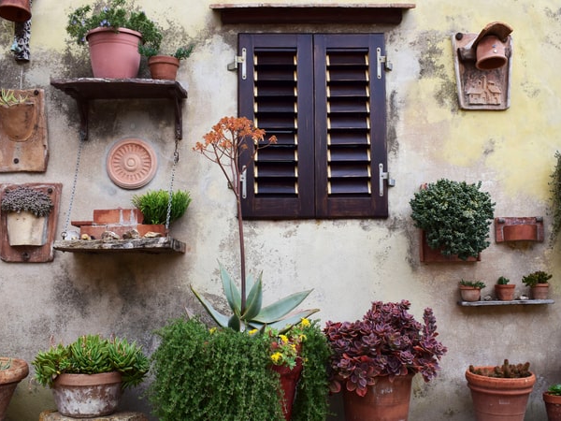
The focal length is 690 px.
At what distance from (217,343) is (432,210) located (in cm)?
183

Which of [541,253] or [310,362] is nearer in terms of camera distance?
[310,362]

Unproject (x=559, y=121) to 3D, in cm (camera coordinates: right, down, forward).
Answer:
(224, -72, 547)

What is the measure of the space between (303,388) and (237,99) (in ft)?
7.46

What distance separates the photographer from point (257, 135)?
463 cm

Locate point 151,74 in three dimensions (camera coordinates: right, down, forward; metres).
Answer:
(-0.99, -1.04, 5.32)

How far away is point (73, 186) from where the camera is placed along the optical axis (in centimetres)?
534

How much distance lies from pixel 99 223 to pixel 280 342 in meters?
1.66

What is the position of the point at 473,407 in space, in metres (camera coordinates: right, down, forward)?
(1.46, 1.49, 5.18)

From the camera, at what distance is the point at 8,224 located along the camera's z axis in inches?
206

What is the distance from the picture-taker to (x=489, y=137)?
214 inches

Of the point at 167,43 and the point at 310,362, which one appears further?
the point at 167,43

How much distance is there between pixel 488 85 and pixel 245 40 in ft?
6.42

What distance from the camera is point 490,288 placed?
5313 mm

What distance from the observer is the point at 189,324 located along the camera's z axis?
14.5 ft

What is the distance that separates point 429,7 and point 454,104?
81cm

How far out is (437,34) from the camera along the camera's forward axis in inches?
217

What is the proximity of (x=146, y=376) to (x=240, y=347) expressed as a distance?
1090mm

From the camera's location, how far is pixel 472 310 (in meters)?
5.27

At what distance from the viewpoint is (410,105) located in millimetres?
5440

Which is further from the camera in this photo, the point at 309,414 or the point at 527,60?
the point at 527,60
